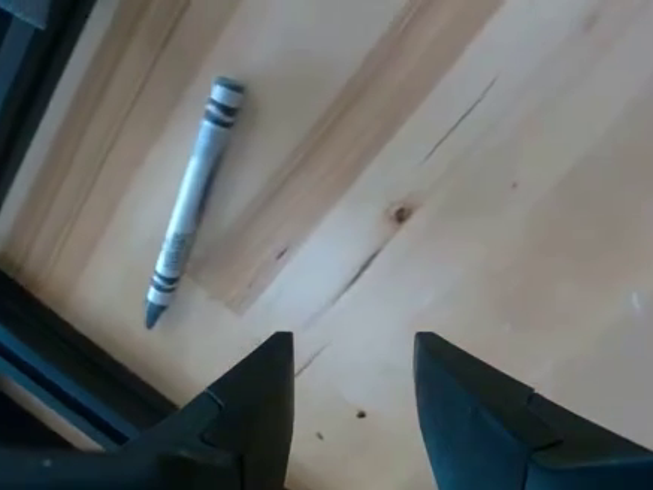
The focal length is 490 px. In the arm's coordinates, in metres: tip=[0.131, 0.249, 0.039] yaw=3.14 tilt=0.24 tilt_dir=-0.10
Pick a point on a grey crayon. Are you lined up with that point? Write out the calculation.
Grey crayon: pixel (227, 91)
Spot straight below the gripper: (384, 283)
Gap right in the image ~ -0.047 m
Gap up in the image ~ 0.058 m
Image right, in the arm's axes = (cos(yaw), sin(yaw)) = (cos(3.14), sin(3.14)) = (-1.000, 0.002)
Image up, in the arm's axes = (-sin(yaw), cos(yaw)) = (-0.002, -1.000)
Move = gap right * image right + gap up * image up = -0.047 * (-1.000, 0.002) + 0.058 * (-0.002, -1.000) = (0.047, -0.058) m
New position = tip + move = (0.131, 0.249) + (0.047, -0.058) = (0.178, 0.191) m
Distance to move = sqrt(0.047**2 + (-0.058)**2) = 0.075 m
Lined up (within 0.02 m)? 0.075 >= 0.02, so no
